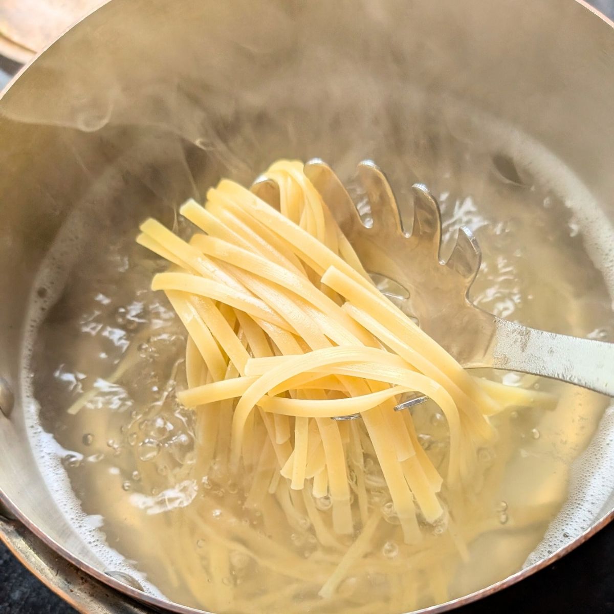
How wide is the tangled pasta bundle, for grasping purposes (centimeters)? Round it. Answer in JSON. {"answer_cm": 8}
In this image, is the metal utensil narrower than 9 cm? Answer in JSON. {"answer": true}
